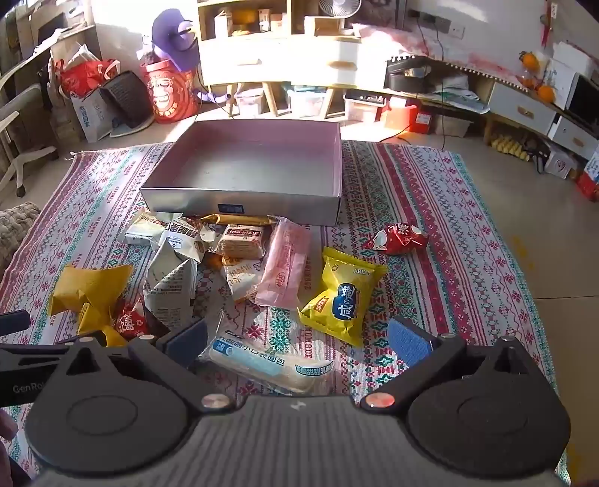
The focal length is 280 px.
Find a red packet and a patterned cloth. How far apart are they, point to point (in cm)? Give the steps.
Red packet: at (396, 239), depth ≈ 27.8 cm
Patterned cloth: at (464, 284), depth ≈ 26.8 cm
Gap across the image ≈ 9.7 cm
Depth gap = 27.8 - 26.8 = 1.0 cm
Straight-line distance = sqrt(gap across the image^2 + depth gap^2) = sqrt(9.7^2 + 1.0^2) = 9.8 cm
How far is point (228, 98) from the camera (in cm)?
109.3
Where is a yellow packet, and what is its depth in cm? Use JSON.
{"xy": [337, 310], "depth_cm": 22.4}
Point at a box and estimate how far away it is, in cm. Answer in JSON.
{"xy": [238, 166], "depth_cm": 39.0}
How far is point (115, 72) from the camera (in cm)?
101.6
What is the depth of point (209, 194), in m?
0.29
